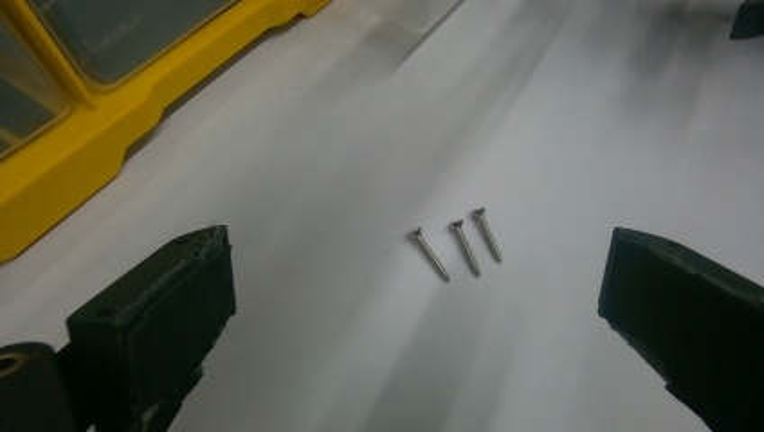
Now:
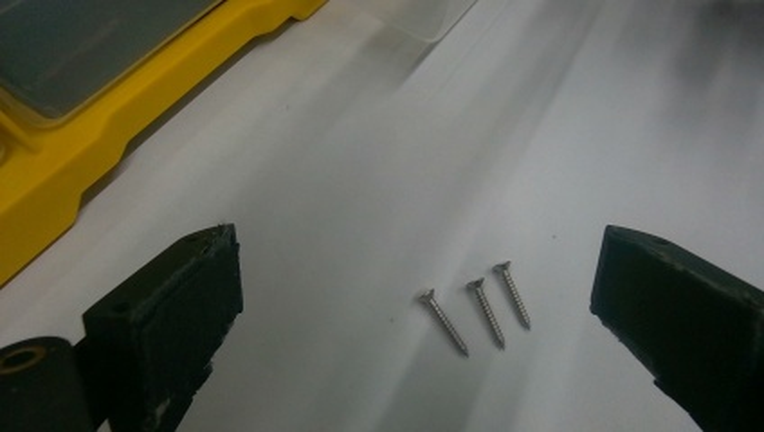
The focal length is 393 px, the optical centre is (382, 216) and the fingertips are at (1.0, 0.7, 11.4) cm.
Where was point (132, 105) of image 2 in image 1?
[170, 76]
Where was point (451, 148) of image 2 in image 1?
[437, 121]
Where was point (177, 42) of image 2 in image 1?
[206, 28]
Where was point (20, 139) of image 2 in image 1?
[85, 97]
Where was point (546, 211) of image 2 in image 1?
[518, 172]
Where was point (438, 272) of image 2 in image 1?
[424, 215]
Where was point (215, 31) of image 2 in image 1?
[237, 20]
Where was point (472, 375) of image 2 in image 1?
[453, 297]
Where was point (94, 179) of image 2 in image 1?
[137, 136]
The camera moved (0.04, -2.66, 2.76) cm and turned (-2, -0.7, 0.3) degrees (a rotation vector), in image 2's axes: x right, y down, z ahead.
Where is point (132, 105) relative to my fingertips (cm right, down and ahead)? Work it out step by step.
Match in image 1: (170, 76)
Lens distortion: small
Without the rotation = (170, 76) rotated by (2, 0.7, -0.3) degrees = (173, 62)
Shift in y = 62 − 105 = -43 px
Pixels from centre = 62 − 216 = -154 px
Depth = (focal length × move down − pixels from centre × move ahead) ÷ shift = (393 × (-2.66) − (-154) × 2.76) ÷ (-43) = (-1045.38 − (-425.04)) ÷ (-43) = -620.34 ÷ (-43) = 14.4 cm
Right of the camera = (x − centre x) × depth ÷ focal length = (132 − 382) × 14.4 ÷ 393 = -9.2 cm
Down from the camera = (y − centre y) × depth ÷ focal length = (105 − 216) × 14.4 ÷ 393 = -4.1 cm
Offset = (right, down, depth) − fingertips = (-9.2, -4.1, 14.4) − (1.0, 0.7, 11.4) = (-10.2, -4.8, 3.0) cm
Between the fingers? no
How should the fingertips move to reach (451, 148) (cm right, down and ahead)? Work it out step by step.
Match in image 1: (437, 121)
Lens distortion: small
Without the rotation = (437, 121) rotated by (2, 0.7, -0.3) degrees = (442, 106)
Shift in y = 106 − 148 = -42 px
Pixels from centre = 106 − 216 = -110 px
Depth = (focal length × move down − pixels from centre × move ahead) ÷ shift = (393 × (-2.66) − (-110) × 2.76) ÷ (-42) = (-1045.38 − (-303.6)) ÷ (-42) = -741.78 ÷ (-42) = 17.7 cm
Right of the camera = (x − centre x) × depth ÷ focal length = (451 − 382) × 17.7 ÷ 393 = 3.1 cm
Down from the camera = (y − centre y) × depth ÷ focal length = (148 − 216) × 17.7 ÷ 393 = -3.1 cm
Offset = (right, down, depth) − fingertips = (3.1, -3.1, 17.7) − (1.0, 0.7, 11.4) = (2.1, -3.8, 6.3) cm
Between the fingers? no
